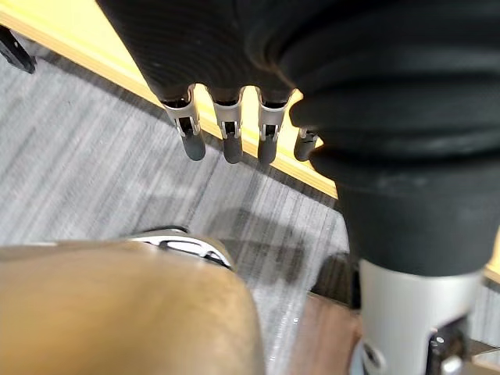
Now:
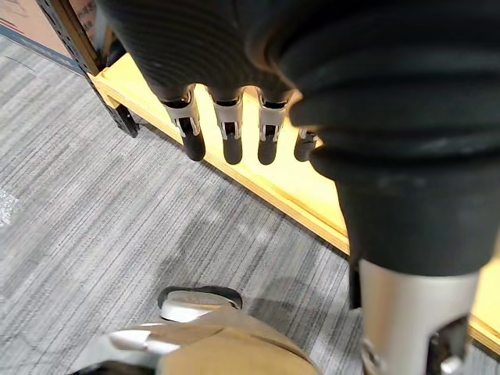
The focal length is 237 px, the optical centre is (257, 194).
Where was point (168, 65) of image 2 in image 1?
on the gripper
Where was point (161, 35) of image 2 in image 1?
on the gripper
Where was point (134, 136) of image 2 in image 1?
[31, 71]
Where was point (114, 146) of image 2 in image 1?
[8, 86]
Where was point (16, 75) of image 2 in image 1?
out of view
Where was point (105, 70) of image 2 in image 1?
out of view
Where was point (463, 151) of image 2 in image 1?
on the gripper
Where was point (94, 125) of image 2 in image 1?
out of view
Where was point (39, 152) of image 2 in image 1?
out of view
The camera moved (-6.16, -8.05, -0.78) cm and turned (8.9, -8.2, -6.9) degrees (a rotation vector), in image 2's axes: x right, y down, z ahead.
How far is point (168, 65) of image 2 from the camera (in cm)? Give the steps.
Same point in image 1: it moves with the camera, so can't triangulate
Depth ≈ 7.7 cm
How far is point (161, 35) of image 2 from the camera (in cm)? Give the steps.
Same point in image 1: it moves with the camera, so can't triangulate
Depth ≈ 6.3 cm
